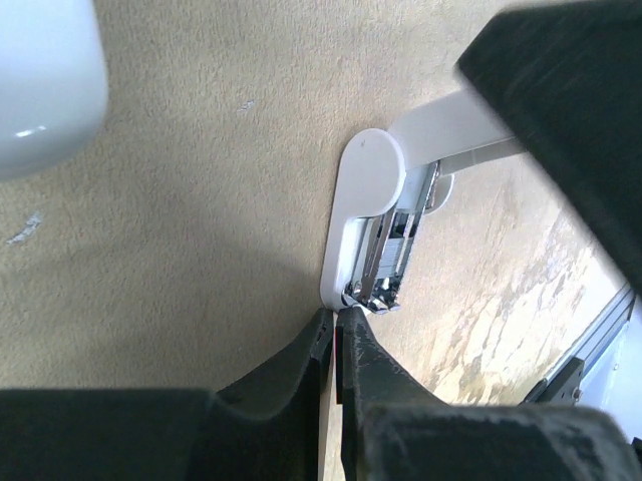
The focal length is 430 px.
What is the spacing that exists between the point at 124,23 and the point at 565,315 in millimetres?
385

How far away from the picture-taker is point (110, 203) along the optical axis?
0.099 metres

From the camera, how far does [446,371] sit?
232mm

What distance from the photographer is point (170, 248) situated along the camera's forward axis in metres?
0.111

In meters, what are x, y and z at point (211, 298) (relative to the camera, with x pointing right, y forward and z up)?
(-0.030, 0.122, -0.016)

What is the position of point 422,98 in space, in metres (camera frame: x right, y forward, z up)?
(0.038, 0.157, 0.052)

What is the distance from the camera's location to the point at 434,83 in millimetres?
158

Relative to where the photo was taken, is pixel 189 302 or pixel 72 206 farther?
pixel 189 302

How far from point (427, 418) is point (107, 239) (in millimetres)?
90

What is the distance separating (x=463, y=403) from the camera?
0.253 meters

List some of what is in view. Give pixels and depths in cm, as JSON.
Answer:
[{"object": "grey ribbed metal strip", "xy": [395, 251], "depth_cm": 14.1}]

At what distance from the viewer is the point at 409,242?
14.3 cm

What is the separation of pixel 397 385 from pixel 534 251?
226 millimetres

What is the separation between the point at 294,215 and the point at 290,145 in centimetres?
2.1

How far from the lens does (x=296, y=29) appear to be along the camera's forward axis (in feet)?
0.380

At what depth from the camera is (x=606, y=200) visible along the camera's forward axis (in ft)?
0.188

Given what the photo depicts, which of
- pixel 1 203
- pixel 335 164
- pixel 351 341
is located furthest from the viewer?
pixel 335 164
